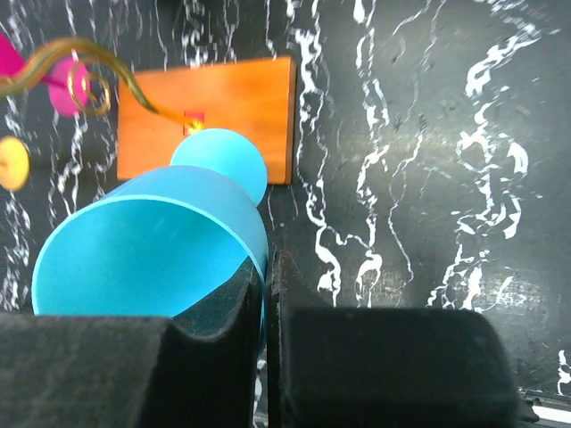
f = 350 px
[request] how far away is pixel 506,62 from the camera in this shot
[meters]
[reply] It's about 0.285m away.
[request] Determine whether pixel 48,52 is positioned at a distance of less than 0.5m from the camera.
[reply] yep
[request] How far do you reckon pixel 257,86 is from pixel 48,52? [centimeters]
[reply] 17.4cm or so.
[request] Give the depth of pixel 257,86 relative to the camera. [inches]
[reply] Roughly 13.4in from the viewpoint.
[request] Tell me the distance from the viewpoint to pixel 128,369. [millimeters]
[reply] Depth: 30mm.
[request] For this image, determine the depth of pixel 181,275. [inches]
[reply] About 7.2in.
